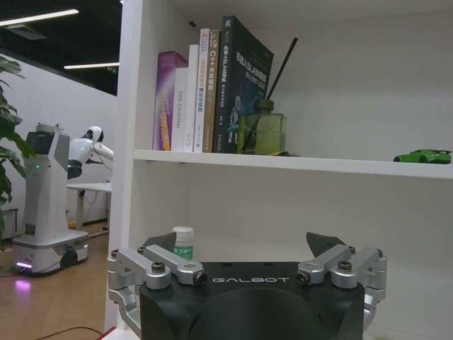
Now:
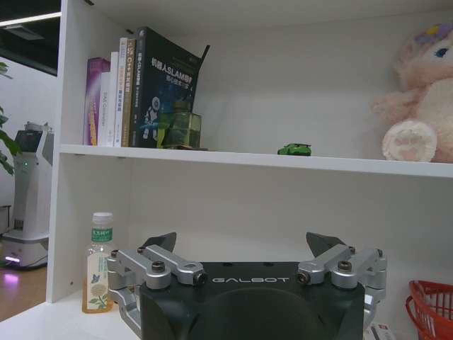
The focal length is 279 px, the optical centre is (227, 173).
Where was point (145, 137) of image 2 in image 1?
[229, 141]
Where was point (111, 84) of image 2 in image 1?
[189, 81]
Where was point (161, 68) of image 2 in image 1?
[243, 63]
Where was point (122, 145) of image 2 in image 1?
[204, 150]
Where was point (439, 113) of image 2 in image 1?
out of view
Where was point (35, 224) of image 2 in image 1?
[47, 229]
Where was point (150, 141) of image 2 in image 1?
[233, 145]
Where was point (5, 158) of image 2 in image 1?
[18, 160]
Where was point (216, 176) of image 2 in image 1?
[291, 183]
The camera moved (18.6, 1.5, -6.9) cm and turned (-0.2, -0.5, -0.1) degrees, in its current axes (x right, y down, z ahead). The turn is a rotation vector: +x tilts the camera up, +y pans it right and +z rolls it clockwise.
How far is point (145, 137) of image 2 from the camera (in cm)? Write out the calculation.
Match in image 1: (229, 141)
Lens distortion: small
Corrected for the turn = (229, 141) rotated by (0.2, 0.5, 0.1) degrees = (231, 140)
Parallax in x = 231 - 145 = 86 px
Pixels from centre = 231 - 227 = 4 px
Depth = (focal length × move right - pixels from centre × move ahead) / parallax = (279 × 18.6 - 4 × (-6.9)) / 86 = (5189.4 - (-27.6)) / 86 = 5217 / 86 = 60.7 cm
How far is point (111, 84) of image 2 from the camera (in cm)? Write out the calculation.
Match in image 1: (189, 81)
Lens distortion: small
Corrected for the turn = (189, 81) rotated by (0.2, 0.5, 0.1) degrees = (192, 80)
Parallax in x = 192 - 111 = 81 px
Pixels from centre = 192 - 227 = -35 px
Depth = (focal length × move right - pixels from centre × move ahead) / parallax = (279 × 18.6 - (-35) × (-6.9)) / 81 = (5189.4 - 241.5) / 81 = 4947.9 / 81 = 61.1 cm
